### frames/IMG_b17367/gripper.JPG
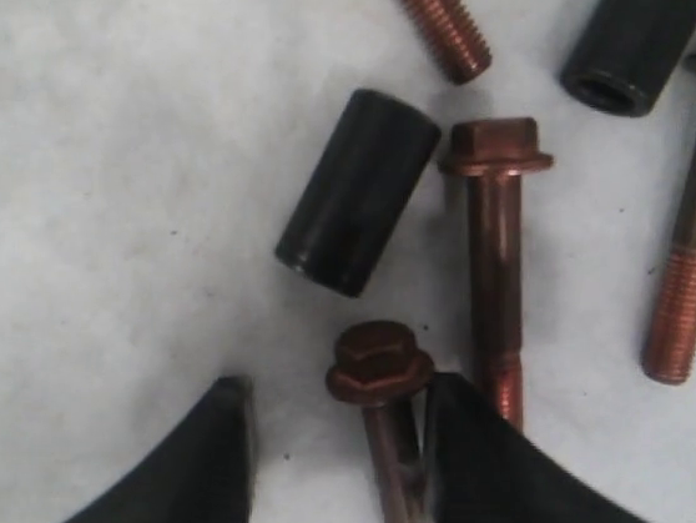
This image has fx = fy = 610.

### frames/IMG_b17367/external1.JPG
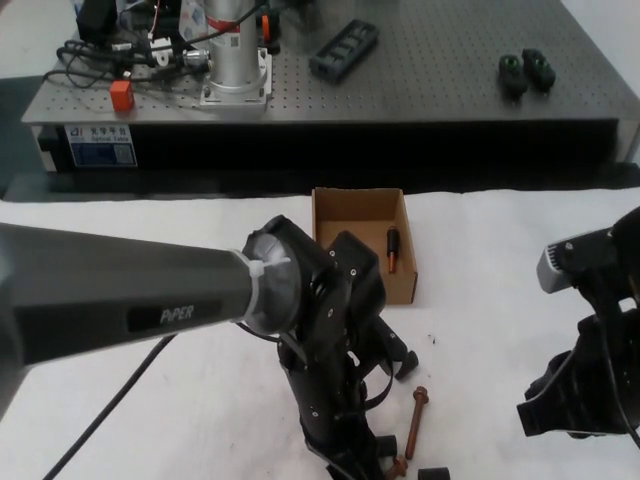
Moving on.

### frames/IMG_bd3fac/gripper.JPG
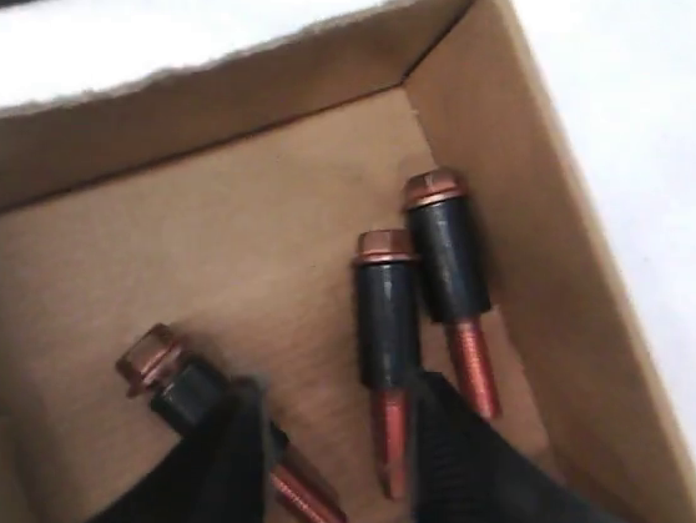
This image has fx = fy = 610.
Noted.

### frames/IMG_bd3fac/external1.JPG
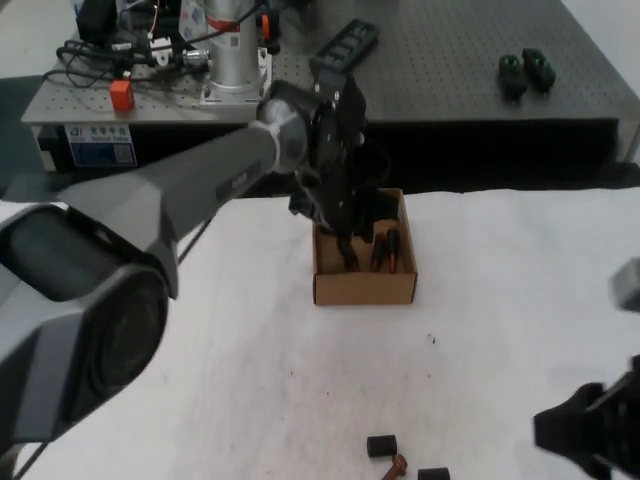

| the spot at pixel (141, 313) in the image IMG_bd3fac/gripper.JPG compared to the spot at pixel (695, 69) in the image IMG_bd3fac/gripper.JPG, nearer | The spot at pixel (141, 313) in the image IMG_bd3fac/gripper.JPG |
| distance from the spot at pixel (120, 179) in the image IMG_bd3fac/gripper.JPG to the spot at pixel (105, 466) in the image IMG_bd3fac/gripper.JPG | 0.080 m |
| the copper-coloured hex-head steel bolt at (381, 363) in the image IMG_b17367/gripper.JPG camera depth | 0.112 m |
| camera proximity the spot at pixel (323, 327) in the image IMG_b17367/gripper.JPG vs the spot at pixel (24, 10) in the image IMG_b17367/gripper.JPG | The spot at pixel (24, 10) in the image IMG_b17367/gripper.JPG |
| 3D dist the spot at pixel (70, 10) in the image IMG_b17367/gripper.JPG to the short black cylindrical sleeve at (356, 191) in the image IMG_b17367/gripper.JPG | 0.055 m |
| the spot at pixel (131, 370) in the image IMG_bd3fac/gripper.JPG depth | 0.164 m |
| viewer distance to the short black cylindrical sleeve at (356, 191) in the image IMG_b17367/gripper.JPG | 0.100 m |
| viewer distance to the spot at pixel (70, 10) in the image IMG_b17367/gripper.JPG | 0.098 m |
